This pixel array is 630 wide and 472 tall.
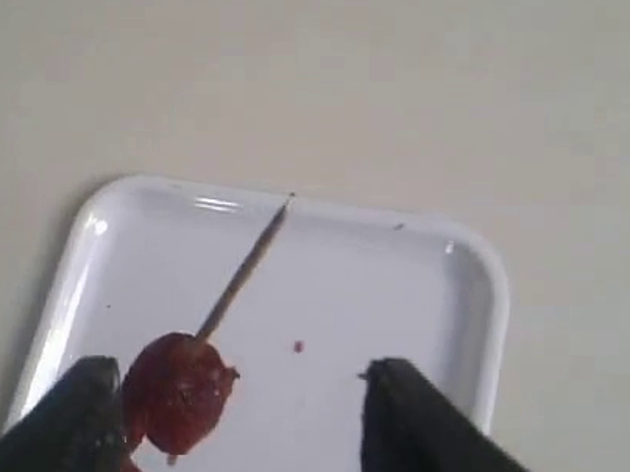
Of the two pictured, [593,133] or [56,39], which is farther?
[56,39]

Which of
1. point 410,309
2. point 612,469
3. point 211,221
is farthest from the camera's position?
point 211,221

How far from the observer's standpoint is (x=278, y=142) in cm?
35.5

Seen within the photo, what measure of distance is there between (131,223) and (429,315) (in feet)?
0.470

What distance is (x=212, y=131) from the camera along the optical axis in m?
0.365

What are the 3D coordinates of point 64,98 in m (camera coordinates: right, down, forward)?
(-0.131, -0.072, 0.390)

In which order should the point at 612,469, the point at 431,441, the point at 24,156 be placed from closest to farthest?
the point at 431,441 → the point at 612,469 → the point at 24,156

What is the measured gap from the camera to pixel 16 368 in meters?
0.354

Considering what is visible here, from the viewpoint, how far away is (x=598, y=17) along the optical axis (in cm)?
33.6

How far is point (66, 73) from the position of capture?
394 millimetres

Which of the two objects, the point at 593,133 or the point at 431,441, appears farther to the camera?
the point at 593,133

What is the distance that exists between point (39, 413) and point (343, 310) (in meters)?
0.237

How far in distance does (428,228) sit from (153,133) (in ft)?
0.470

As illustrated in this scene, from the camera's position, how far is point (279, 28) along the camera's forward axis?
0.370 m

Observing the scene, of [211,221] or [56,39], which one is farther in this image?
[56,39]

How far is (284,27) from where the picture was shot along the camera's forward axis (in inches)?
14.58

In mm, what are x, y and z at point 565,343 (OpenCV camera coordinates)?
(94, 41, 307)

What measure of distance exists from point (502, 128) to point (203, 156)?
0.444ft

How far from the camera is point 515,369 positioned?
1.010ft

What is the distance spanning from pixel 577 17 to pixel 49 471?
1.033 feet

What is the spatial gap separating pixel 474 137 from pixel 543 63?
4.3 centimetres

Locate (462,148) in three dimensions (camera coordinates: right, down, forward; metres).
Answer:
(0.062, -0.037, 0.335)

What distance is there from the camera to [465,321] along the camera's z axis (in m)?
0.315
